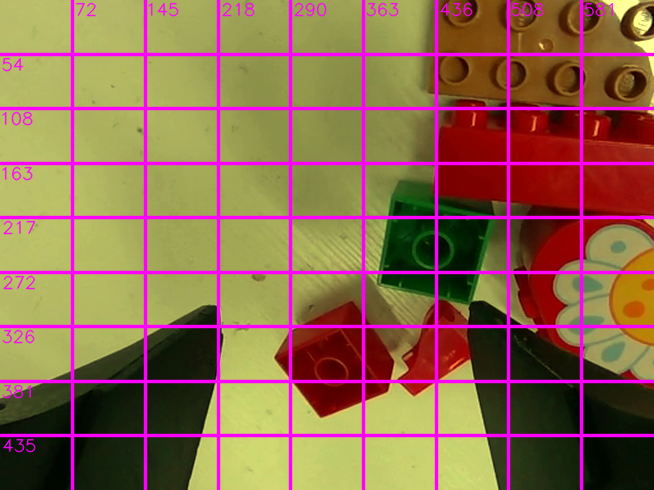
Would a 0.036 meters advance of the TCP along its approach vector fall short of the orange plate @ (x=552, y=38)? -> yes
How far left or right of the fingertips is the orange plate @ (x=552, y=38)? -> 0.058 meters to the right
